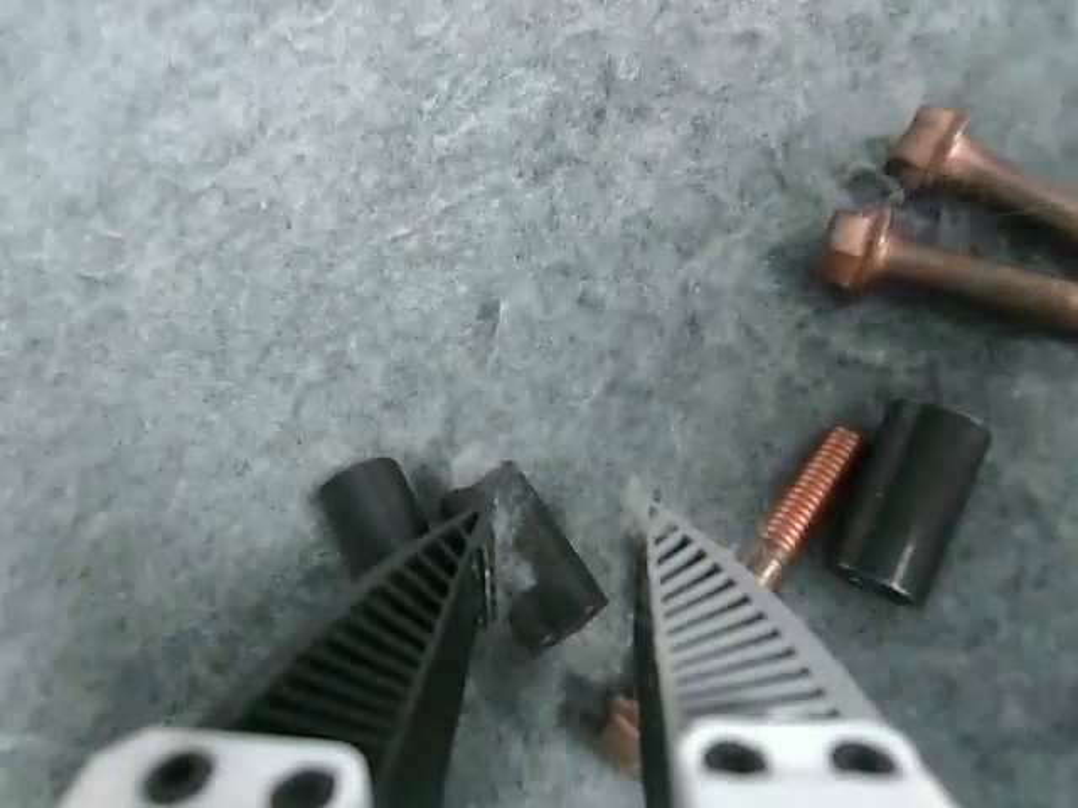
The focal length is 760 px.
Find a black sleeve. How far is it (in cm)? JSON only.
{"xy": [910, 499], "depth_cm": 13.0}
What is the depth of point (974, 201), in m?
0.153
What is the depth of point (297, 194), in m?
0.186
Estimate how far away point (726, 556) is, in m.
0.109
